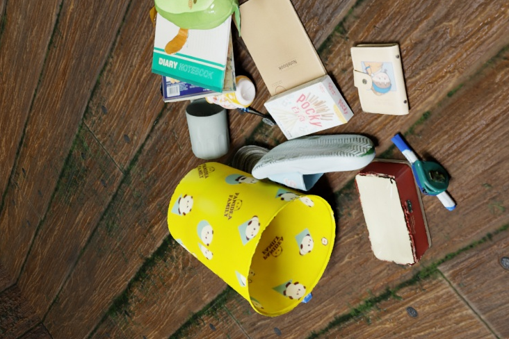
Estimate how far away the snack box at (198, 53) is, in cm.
123.7
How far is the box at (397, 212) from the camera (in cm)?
107.0
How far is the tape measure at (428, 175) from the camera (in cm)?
99.6
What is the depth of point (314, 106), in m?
1.122
